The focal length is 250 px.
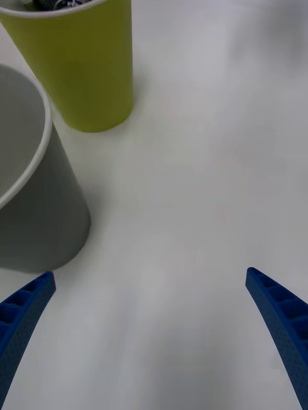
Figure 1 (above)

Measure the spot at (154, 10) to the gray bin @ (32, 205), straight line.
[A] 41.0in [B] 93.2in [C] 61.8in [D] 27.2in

[D] 27.2in

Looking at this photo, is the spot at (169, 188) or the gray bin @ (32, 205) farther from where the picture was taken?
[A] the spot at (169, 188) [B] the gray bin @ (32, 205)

[A] the spot at (169, 188)

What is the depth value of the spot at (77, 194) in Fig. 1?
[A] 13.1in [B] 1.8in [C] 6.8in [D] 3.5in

[A] 13.1in

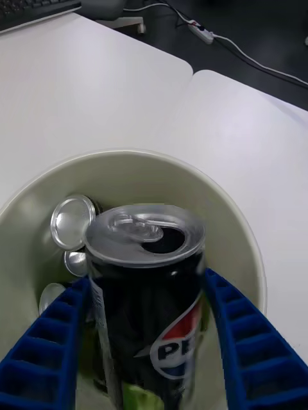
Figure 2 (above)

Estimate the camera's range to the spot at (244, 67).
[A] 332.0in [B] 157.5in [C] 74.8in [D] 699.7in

[C] 74.8in

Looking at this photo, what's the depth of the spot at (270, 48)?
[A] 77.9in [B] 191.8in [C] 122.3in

[A] 77.9in

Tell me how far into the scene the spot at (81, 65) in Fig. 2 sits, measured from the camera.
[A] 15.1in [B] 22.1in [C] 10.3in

[B] 22.1in

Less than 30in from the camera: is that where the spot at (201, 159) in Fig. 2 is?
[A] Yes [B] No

[A] Yes

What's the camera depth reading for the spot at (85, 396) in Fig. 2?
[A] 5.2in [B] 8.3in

[B] 8.3in

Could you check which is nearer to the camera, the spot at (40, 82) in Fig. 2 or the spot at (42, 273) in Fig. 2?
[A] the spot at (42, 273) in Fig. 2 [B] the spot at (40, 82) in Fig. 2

[A] the spot at (42, 273) in Fig. 2

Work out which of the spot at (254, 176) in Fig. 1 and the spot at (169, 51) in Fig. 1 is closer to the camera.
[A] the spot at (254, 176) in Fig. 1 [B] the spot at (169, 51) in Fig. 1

[A] the spot at (254, 176) in Fig. 1

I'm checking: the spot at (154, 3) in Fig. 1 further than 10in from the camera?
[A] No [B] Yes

[B] Yes

